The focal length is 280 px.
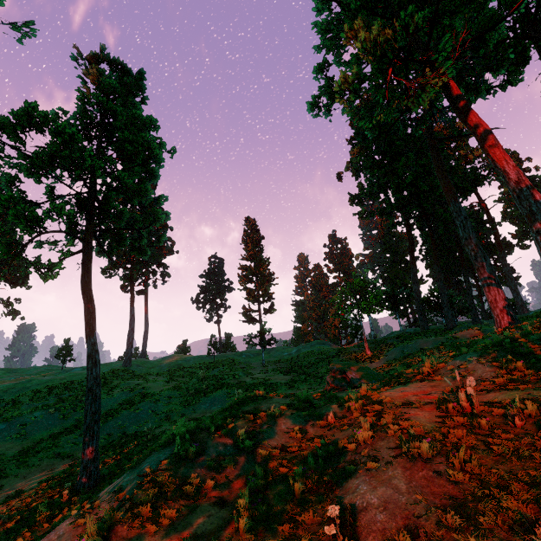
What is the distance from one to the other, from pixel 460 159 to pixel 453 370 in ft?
139

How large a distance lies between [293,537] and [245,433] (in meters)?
3.61

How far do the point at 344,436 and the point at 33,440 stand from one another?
71.1ft

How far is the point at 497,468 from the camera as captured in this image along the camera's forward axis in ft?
15.0

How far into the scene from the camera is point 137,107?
16.9 m

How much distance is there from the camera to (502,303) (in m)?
16.2

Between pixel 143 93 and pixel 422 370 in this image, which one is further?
pixel 143 93

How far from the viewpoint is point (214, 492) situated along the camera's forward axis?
638cm

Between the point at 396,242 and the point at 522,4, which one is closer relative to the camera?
the point at 522,4

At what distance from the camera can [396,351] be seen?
21002 millimetres

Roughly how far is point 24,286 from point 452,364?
51.6m

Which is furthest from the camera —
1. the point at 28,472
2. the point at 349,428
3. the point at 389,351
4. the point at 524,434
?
the point at 389,351

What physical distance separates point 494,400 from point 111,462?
624 inches

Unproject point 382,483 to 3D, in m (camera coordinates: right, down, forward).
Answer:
(1.97, 3.75, 4.89)

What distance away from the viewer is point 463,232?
720 inches

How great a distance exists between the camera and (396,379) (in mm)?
10752

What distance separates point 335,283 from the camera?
6206 centimetres

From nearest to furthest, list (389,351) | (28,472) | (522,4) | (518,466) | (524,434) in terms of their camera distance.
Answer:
1. (518,466)
2. (524,434)
3. (522,4)
4. (28,472)
5. (389,351)

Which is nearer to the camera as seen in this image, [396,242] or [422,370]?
[422,370]

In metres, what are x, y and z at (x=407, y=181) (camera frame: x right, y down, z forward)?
(11.66, -7.60, 23.44)

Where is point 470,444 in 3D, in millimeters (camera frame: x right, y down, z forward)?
(3789, 3294, 5241)

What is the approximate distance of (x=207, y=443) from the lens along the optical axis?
8.00 meters

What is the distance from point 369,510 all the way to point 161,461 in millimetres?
5563
